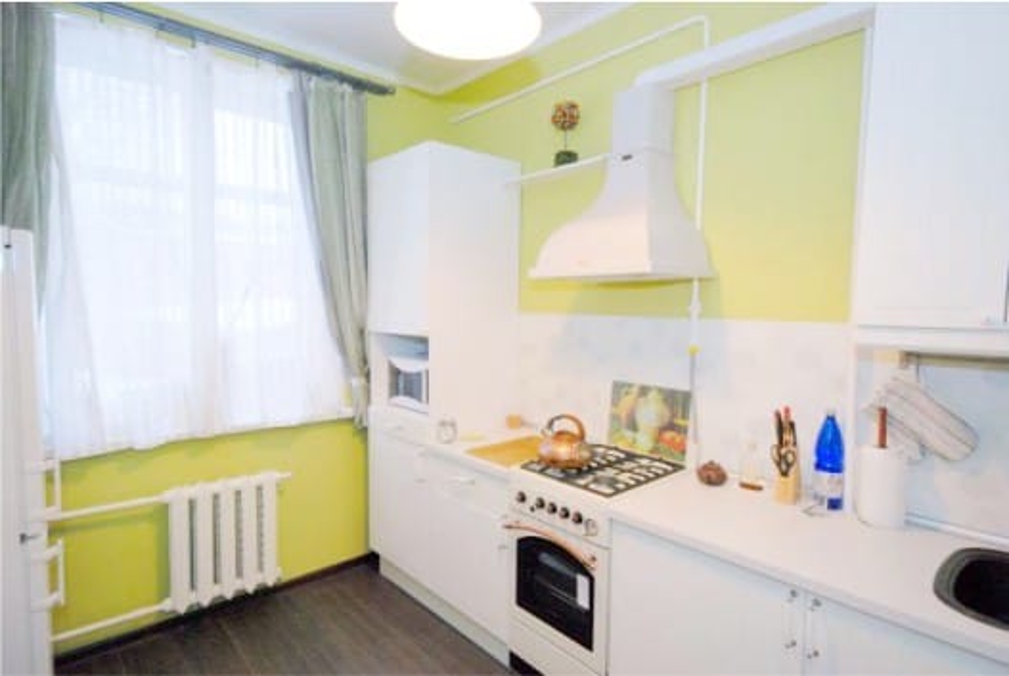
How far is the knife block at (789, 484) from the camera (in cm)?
169.0
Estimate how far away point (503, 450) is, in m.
2.310
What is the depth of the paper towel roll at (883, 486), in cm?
150.7
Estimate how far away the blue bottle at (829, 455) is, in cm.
165.6
